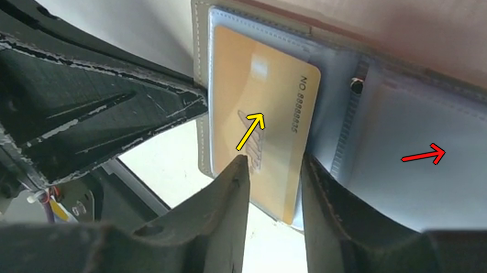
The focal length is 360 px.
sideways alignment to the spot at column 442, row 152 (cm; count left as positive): -5.7
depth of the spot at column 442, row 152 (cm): 12.1
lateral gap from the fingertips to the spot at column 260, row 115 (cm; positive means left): +0.6
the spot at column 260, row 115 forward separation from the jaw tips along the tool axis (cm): 2.1
